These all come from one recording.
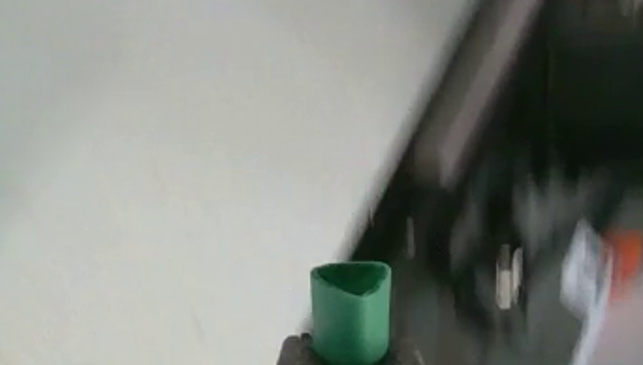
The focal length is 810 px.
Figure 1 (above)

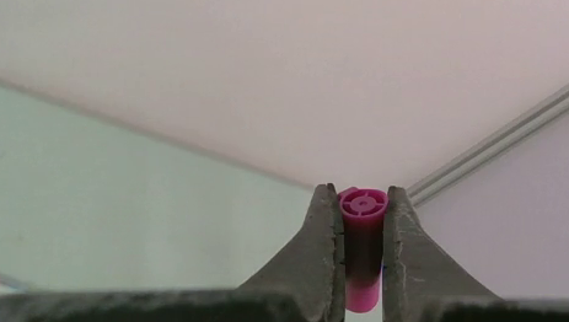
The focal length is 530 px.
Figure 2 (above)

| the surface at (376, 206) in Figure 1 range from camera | 292 millimetres. |
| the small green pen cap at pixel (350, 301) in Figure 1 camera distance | 122 millimetres. |
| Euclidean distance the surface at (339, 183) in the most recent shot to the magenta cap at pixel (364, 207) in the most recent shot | 780 millimetres. |
